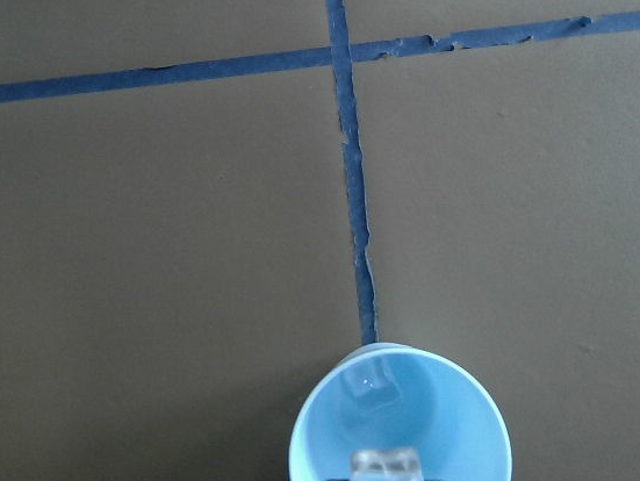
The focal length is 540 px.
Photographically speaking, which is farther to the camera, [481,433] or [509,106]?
[509,106]

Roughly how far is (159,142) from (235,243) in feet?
0.218

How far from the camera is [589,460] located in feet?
0.867

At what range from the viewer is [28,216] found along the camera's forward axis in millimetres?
285

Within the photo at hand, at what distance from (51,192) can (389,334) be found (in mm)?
190

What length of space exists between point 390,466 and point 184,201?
178mm

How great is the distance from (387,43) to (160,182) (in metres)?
0.139

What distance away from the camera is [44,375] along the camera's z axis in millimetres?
282

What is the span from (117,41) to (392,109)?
0.490 feet

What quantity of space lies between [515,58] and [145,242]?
21.4 centimetres

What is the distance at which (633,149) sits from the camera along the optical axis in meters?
0.267

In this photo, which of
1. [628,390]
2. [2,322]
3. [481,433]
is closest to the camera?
[481,433]

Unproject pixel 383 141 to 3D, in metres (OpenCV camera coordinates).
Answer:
(0.033, -0.051, 0.275)

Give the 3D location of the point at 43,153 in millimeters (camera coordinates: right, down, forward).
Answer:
(-145, -46, 286)

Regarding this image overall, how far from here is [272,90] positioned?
0.280 m

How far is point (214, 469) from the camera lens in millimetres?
275

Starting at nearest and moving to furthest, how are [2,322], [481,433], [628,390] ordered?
[481,433] → [628,390] → [2,322]

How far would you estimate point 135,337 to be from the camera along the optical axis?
28.0cm

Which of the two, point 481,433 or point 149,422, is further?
point 149,422

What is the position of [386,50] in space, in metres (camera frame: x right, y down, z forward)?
(0.035, -0.099, 0.277)

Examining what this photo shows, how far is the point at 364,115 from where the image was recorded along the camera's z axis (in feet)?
0.906

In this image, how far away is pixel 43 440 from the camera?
0.281m

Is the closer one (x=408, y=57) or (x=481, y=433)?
(x=481, y=433)
